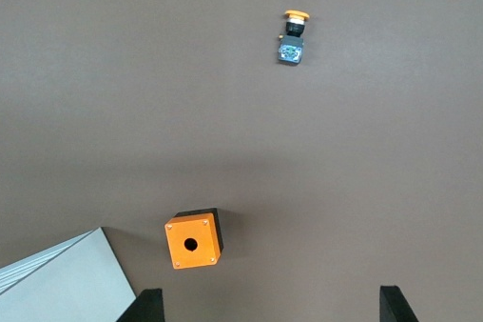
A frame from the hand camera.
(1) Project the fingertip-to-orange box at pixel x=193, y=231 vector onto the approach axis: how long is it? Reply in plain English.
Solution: About 409 millimetres.
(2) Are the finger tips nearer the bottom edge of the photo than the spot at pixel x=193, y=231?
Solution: Yes.
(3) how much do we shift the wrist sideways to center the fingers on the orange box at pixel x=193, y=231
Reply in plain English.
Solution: I'd say 147 millimetres left.
